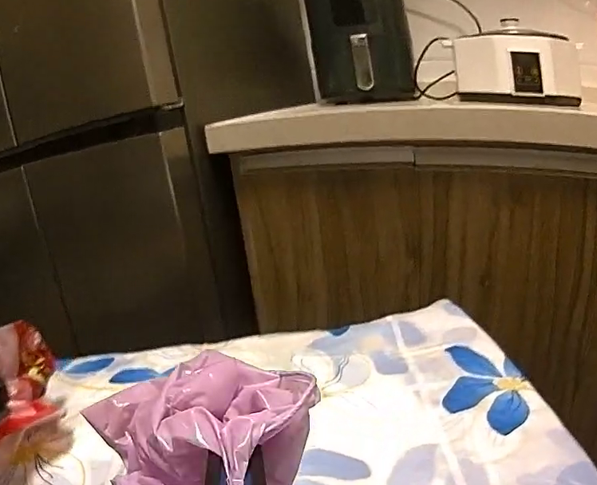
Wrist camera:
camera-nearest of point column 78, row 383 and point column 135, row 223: point column 78, row 383
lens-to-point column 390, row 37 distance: 98.3 cm
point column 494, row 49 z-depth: 81.9 cm
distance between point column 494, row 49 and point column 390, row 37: 24.4 cm
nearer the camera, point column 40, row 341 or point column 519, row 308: point column 40, row 341
